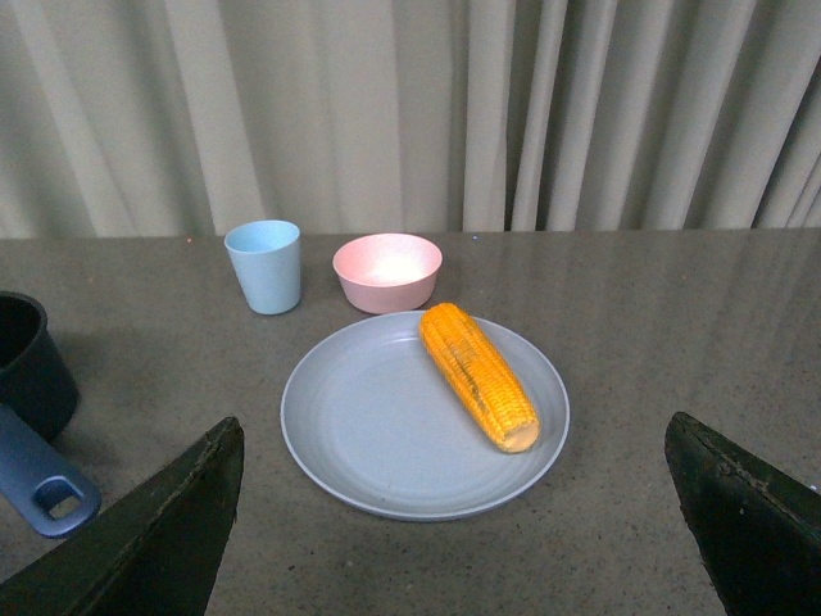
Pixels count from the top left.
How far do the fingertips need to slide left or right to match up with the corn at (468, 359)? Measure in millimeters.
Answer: 37 right
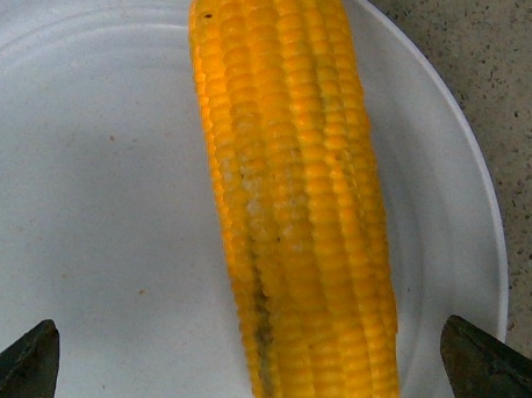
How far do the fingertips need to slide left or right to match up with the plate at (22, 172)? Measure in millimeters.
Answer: 75 left
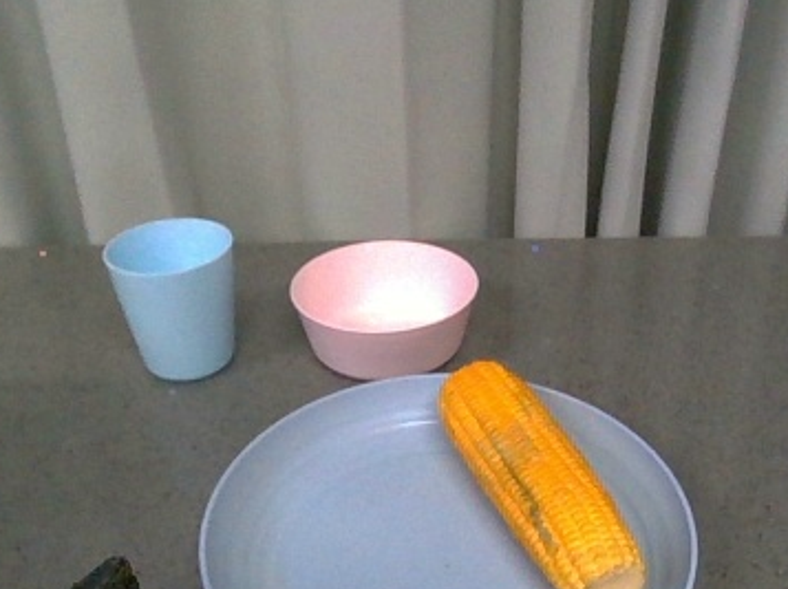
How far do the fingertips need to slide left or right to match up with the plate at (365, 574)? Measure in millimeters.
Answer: 37 left
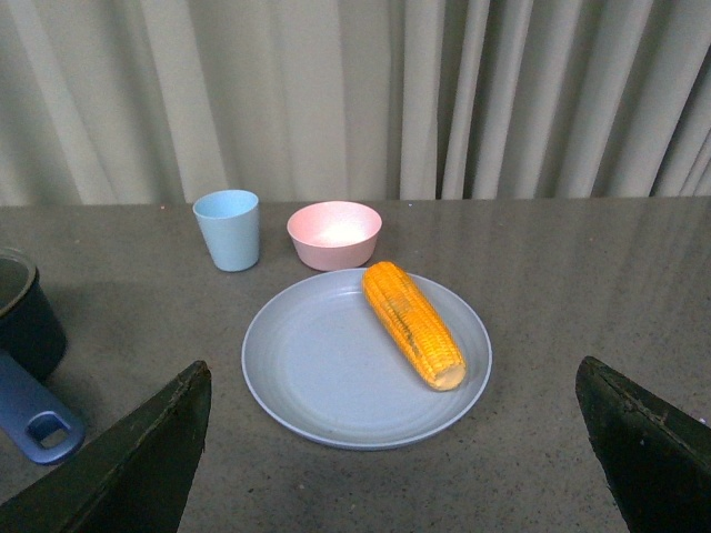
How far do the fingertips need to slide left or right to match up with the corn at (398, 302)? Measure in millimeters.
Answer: 31 right
